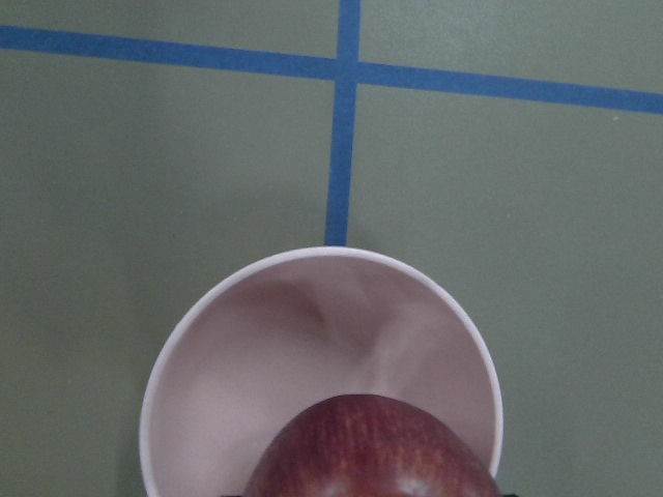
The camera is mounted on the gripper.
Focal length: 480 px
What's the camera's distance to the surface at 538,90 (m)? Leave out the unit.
0.226

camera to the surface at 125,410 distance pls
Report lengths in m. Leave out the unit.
0.207

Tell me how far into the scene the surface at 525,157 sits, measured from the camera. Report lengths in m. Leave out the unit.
0.225

